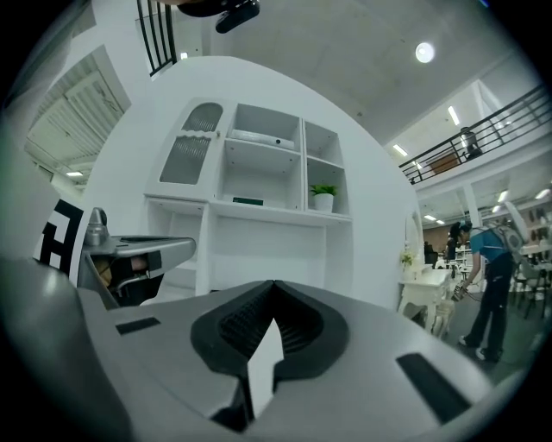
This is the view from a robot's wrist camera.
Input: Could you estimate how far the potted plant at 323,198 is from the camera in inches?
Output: 24.7in
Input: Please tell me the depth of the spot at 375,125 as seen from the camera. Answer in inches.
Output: 117.4in
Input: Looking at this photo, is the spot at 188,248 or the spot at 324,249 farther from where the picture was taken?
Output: the spot at 324,249
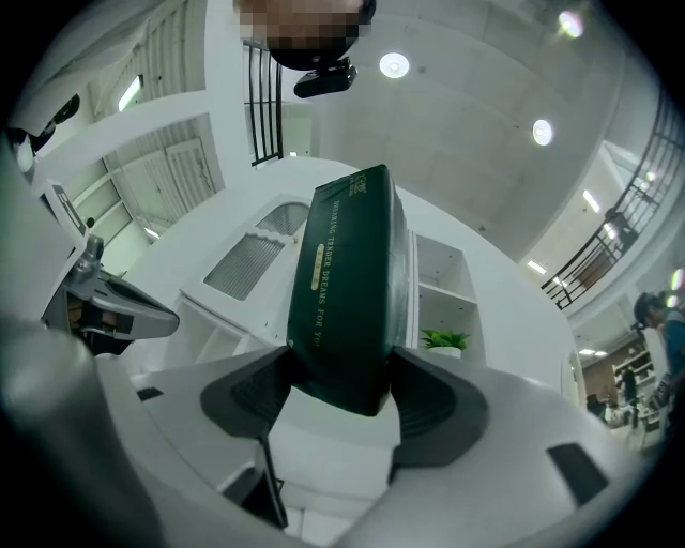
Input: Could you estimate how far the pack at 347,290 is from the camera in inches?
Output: 3.5in
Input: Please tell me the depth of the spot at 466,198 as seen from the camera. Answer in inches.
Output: 126.3in
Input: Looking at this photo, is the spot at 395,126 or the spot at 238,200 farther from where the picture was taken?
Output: the spot at 395,126
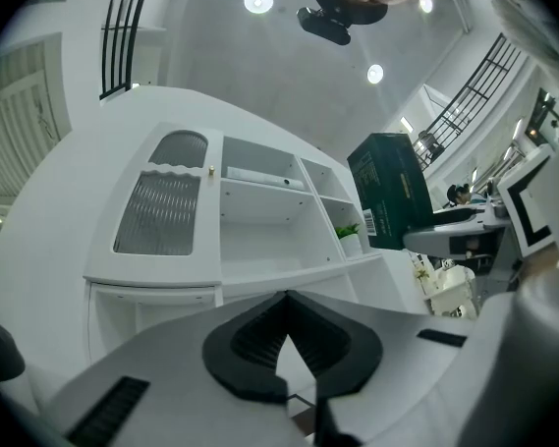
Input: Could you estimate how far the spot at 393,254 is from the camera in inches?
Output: 46.6in
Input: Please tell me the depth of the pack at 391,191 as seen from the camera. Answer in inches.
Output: 6.1in
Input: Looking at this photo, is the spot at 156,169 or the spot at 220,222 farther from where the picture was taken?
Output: the spot at 220,222
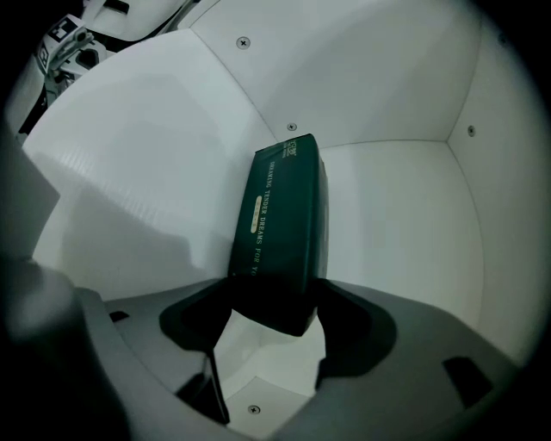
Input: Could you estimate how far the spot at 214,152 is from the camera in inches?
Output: 4.2in
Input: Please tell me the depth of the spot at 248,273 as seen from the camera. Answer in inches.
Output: 4.1in
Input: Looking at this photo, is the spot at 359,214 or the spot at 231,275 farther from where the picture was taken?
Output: the spot at 359,214
